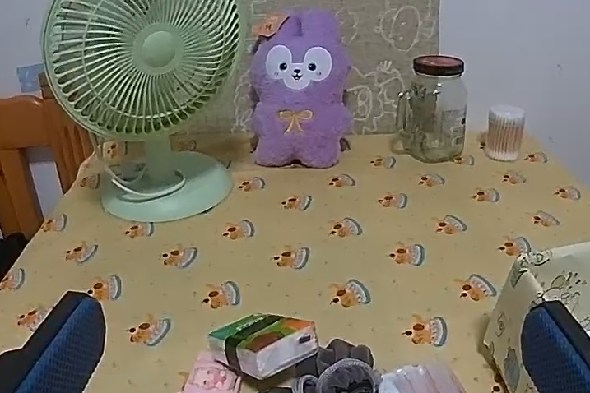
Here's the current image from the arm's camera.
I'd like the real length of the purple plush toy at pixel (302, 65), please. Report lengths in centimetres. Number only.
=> 21.9
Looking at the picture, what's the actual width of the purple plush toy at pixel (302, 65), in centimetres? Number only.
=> 12.3
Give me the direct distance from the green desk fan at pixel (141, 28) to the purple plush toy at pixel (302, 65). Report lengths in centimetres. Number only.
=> 26.9
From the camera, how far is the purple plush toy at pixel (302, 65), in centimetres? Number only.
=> 67.5
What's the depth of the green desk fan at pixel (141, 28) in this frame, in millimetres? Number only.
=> 451
